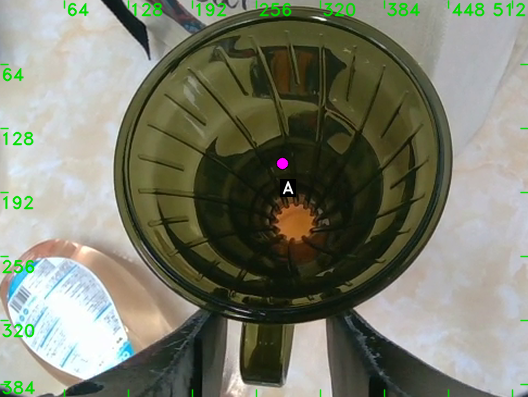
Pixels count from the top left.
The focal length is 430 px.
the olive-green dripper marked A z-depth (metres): 0.186
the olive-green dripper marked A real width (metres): 0.103
